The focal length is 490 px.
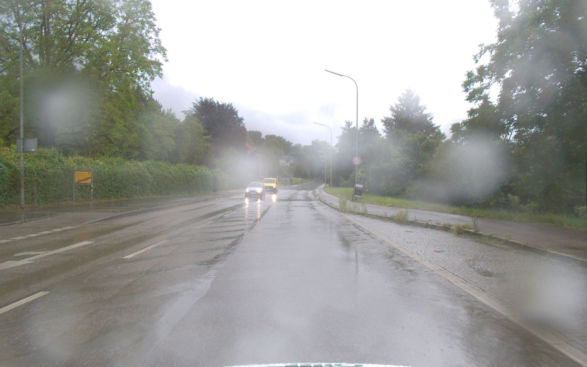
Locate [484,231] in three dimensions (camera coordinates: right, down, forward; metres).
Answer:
(5.63, 1.46, 14.89)

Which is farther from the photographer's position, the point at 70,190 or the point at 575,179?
the point at 70,190

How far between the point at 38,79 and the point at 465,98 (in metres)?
29.6

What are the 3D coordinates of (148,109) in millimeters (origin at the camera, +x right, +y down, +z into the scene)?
(-14458, -6495, 47501)

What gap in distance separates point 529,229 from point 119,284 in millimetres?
12325

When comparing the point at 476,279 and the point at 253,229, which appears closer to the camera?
the point at 476,279

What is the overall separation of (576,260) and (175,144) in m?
35.7

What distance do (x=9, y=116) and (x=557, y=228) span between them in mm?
34099

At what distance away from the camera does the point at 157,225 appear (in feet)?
51.3

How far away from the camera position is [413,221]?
758 inches

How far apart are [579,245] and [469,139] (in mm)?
10559

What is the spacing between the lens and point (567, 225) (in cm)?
1537

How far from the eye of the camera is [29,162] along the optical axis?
73.8 ft

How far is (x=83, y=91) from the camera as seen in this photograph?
119ft

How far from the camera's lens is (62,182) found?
81.3 ft

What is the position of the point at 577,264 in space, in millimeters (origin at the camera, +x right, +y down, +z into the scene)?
(5451, 1562, 9635)

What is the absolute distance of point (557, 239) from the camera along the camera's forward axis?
12.5 m

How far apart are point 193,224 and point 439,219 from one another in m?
8.76

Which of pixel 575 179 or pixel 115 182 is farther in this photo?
pixel 115 182

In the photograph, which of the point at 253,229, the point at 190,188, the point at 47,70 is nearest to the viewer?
the point at 253,229

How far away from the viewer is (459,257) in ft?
33.5

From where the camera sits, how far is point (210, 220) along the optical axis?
59.1 feet

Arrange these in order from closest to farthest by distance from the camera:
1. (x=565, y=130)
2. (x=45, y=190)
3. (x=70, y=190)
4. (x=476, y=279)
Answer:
(x=476, y=279), (x=565, y=130), (x=45, y=190), (x=70, y=190)
